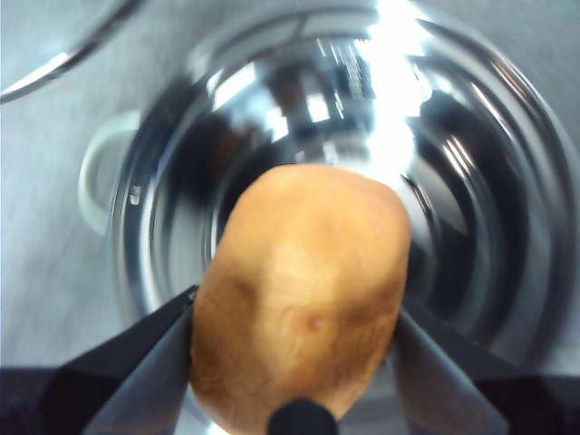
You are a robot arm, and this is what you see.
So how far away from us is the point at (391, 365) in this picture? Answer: 4.0 in.
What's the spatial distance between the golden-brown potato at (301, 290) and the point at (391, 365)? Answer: 1.5 in.
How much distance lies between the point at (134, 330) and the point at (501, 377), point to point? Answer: 2.7 in.
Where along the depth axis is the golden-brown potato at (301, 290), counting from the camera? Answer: 3.3 in.
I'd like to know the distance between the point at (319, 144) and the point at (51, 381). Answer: 9.6 in.
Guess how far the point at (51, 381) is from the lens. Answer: 2.2 in.
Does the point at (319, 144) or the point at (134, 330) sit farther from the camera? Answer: The point at (319, 144).
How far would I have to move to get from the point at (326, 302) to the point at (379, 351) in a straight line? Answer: 0.9 in.
